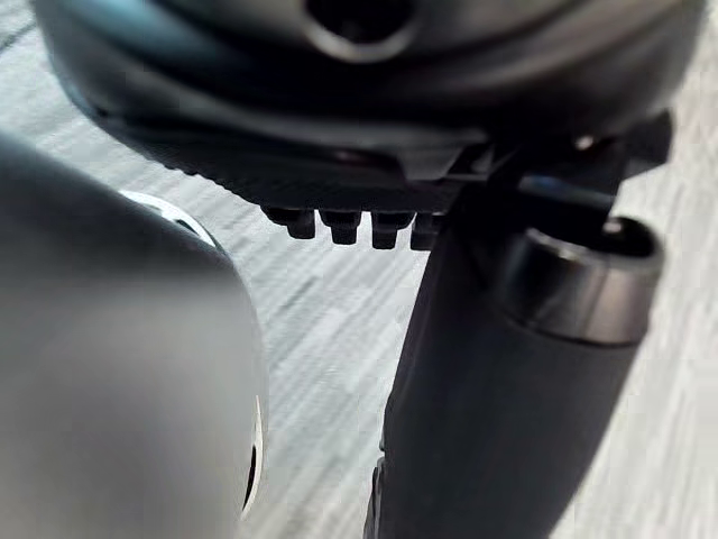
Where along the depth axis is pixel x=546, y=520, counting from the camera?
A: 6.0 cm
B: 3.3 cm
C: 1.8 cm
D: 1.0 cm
A: 6.0 cm
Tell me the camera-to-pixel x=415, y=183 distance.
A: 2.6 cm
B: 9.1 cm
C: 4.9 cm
C: 4.9 cm
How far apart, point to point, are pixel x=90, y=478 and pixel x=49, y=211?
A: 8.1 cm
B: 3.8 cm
A: 8.1 cm
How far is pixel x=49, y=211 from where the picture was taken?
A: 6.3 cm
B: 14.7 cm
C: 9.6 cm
C: 9.6 cm
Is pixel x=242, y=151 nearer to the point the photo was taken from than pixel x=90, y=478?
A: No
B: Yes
B: Yes
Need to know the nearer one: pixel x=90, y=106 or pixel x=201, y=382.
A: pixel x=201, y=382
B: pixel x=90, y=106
B: pixel x=90, y=106
